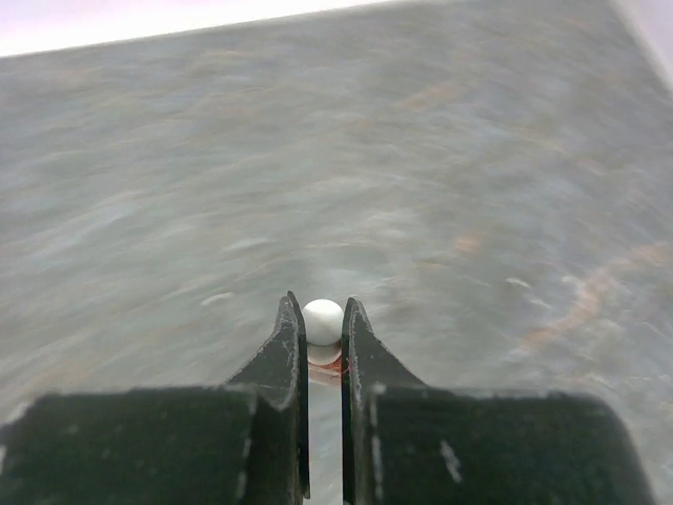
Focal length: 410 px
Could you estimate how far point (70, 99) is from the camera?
Around 46.2 cm

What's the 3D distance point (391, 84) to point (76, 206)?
Around 35.2 cm

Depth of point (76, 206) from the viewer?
Around 40.5 cm

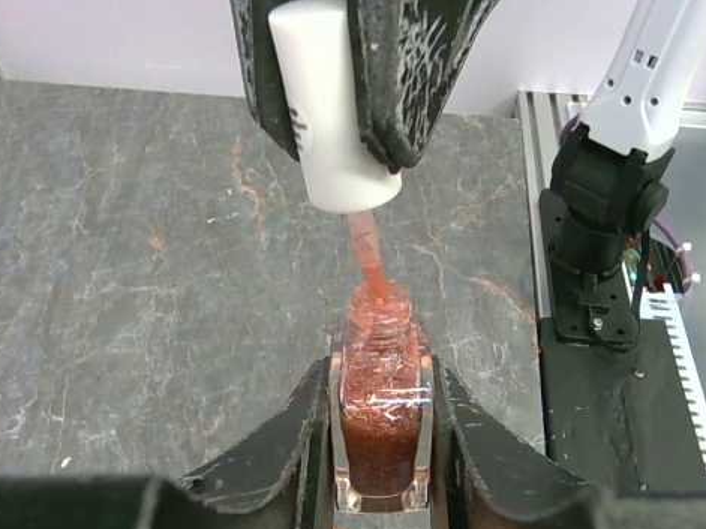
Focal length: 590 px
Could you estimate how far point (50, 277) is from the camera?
Around 55.9 cm

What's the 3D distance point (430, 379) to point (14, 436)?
Around 44.2 cm

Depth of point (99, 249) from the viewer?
Around 58.5 cm

